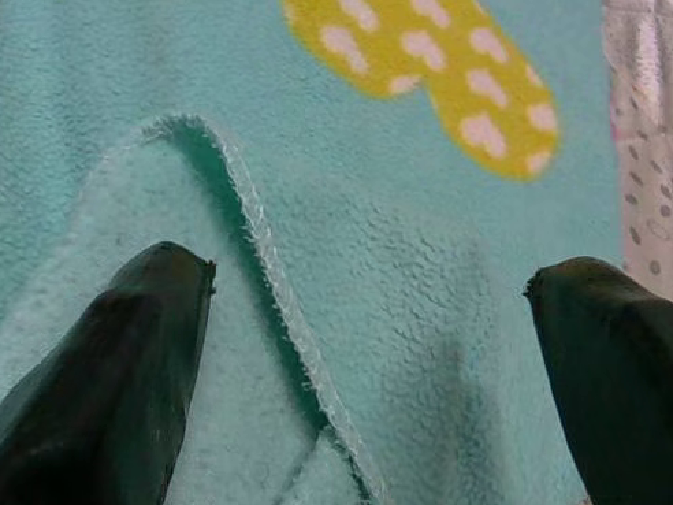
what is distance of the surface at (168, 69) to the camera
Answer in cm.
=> 14.0 centimeters
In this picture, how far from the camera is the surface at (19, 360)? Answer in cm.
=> 9.2 centimeters
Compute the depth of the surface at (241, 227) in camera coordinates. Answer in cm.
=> 11.7 centimeters
